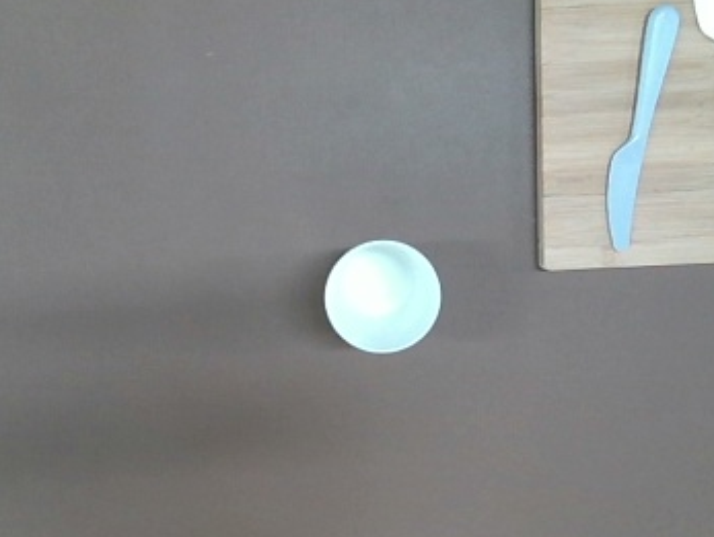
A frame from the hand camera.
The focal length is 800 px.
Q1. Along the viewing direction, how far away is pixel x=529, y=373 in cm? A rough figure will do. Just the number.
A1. 62

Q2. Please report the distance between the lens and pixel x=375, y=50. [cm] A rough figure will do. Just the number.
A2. 59

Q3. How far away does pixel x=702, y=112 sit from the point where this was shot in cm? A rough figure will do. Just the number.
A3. 59

